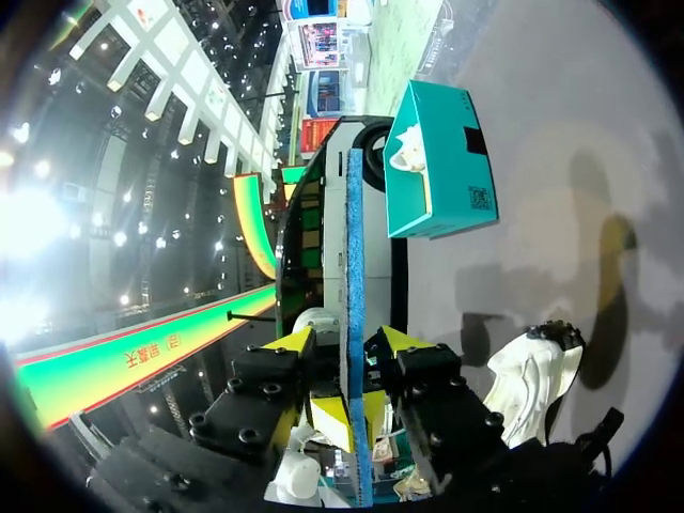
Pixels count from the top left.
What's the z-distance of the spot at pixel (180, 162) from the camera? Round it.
476 cm.
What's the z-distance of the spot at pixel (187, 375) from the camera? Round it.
451 cm.
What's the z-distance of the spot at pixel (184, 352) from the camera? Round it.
452 cm.
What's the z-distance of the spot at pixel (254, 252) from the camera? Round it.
682 cm.
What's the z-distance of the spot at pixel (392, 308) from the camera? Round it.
263 cm.
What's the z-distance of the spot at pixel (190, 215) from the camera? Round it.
529 cm.
